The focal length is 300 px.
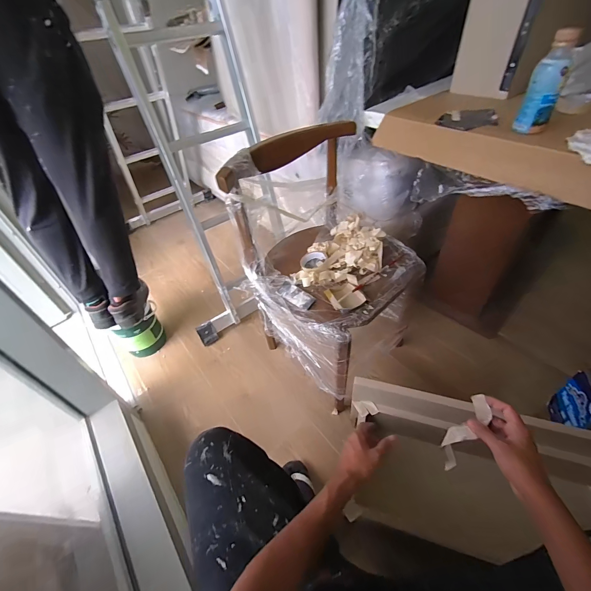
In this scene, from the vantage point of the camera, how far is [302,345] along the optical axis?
92.9 centimetres

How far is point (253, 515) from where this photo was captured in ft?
1.59

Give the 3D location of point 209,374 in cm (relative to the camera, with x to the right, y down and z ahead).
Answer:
(-34.0, 31.0, 117.8)

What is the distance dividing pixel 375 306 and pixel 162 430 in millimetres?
817

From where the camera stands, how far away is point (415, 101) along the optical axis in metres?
0.94

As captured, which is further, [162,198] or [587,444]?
[162,198]

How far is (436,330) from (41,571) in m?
1.28

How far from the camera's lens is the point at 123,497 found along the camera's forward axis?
2.466 feet

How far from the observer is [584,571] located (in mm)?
369

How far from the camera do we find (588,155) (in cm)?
55.4

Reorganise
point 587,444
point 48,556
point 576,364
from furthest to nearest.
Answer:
point 576,364, point 587,444, point 48,556

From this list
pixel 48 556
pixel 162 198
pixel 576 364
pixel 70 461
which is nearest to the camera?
pixel 48 556

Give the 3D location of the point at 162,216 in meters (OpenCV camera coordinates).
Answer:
(-0.907, -0.536, 2.039)

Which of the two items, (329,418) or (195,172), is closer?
(329,418)

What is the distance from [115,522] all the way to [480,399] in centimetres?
86.2

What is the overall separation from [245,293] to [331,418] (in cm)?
53.5

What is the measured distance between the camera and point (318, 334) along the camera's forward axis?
803mm

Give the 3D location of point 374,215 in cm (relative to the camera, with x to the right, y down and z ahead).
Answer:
(29.5, -29.7, 111.3)

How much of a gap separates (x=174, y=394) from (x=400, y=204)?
1.09 metres

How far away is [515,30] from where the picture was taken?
0.73 metres

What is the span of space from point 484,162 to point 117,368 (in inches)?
55.80

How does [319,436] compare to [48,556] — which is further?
[319,436]

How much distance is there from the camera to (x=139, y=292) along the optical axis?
1141 mm
